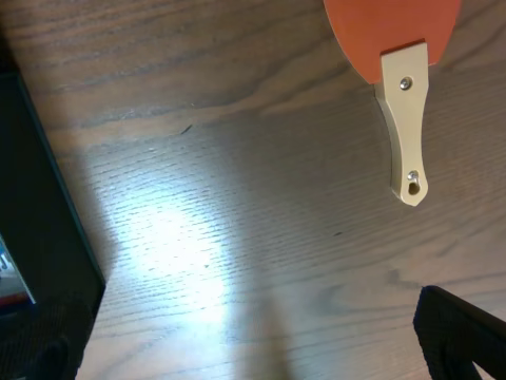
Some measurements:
the orange scraper horizontal offset from tool tip = right: 95 millimetres
wrist cam up-down from the gripper axis to the orange scraper = up: 72 millimetres
the orange scraper offset from fingertips along pointing direction = 182 millimetres
